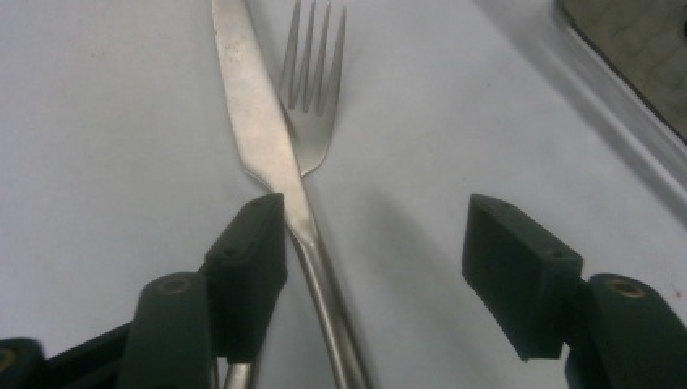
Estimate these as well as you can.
z offset the surface at 182,51 from the surface at 567,331 (mm) = 76
real distance the surface at 567,205 to the surface at 170,250 (mm) = 161
camera-to-surface at 170,250 distance (mm) = 140
lens-to-surface at 494,18 distance (mm) = 145
